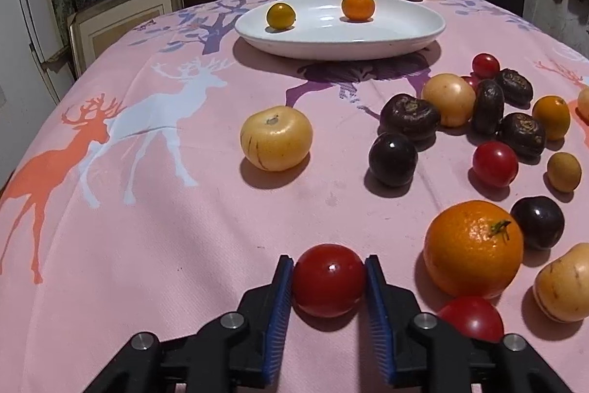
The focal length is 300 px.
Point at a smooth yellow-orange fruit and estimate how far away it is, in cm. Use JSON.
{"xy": [276, 137], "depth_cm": 16.4}
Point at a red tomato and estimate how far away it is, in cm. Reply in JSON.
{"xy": [327, 287], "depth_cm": 10.8}
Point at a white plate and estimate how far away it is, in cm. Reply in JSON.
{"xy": [400, 27], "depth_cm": 35.5}
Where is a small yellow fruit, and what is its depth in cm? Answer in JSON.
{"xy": [565, 172], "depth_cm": 15.4}
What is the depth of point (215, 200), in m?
0.160
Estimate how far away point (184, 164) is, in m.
0.175
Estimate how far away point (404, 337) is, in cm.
7.0
